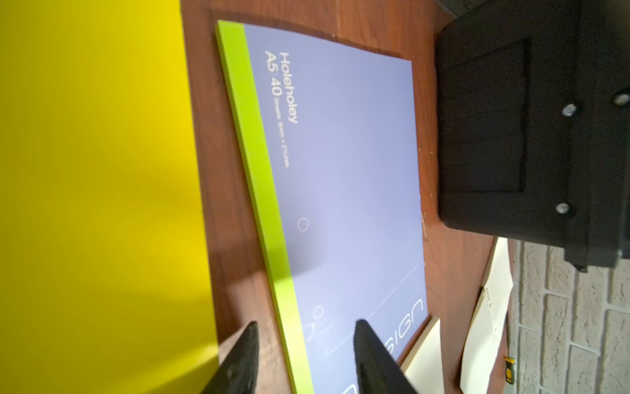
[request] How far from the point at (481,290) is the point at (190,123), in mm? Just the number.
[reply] 453
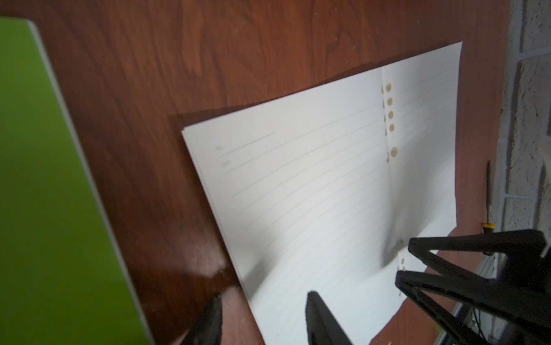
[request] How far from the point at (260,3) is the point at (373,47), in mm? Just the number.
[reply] 95
